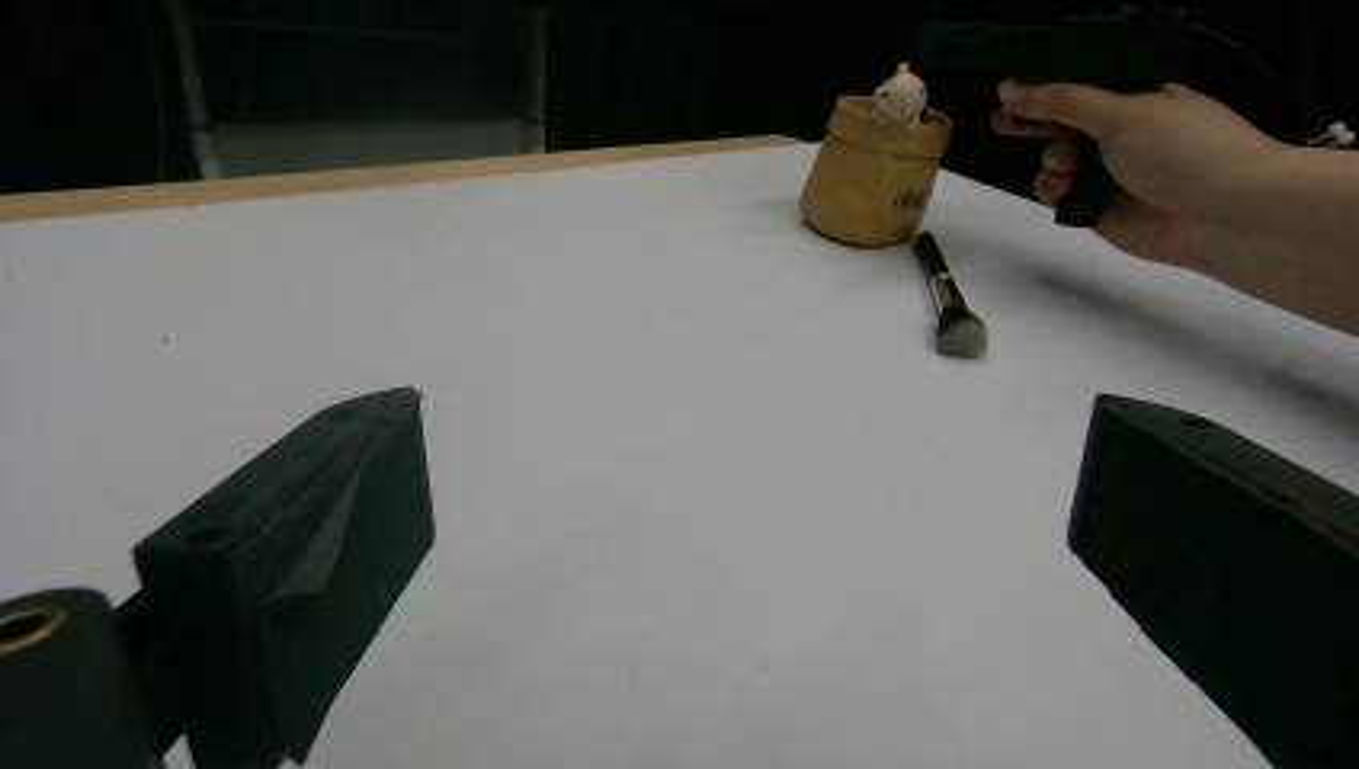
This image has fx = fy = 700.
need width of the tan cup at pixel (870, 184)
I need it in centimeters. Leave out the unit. 7.4
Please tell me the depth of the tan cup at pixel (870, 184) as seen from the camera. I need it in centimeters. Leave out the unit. 42.0
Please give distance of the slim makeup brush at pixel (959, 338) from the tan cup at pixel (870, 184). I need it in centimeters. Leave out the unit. 13.4
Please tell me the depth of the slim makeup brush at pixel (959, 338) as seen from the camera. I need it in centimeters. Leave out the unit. 33.2
